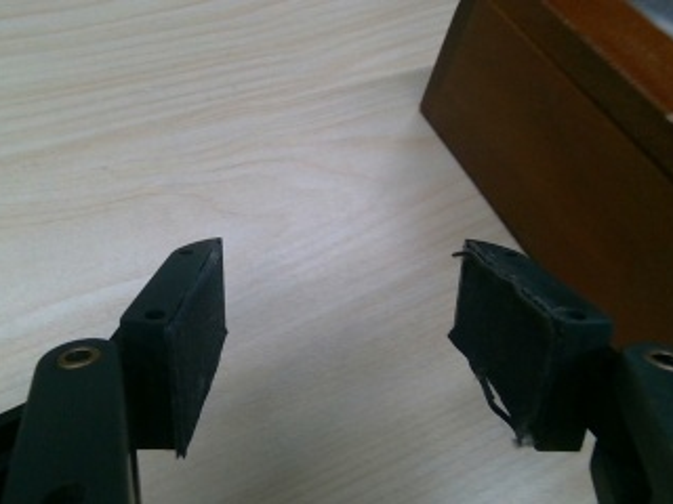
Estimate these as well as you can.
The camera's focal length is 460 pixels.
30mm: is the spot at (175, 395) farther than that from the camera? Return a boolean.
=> true
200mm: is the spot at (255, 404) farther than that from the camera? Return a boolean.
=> false
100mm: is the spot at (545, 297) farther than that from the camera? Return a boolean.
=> false
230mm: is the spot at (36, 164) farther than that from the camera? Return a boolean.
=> false
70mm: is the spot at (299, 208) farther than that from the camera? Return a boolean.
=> true
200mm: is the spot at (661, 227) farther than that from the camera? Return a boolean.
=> false
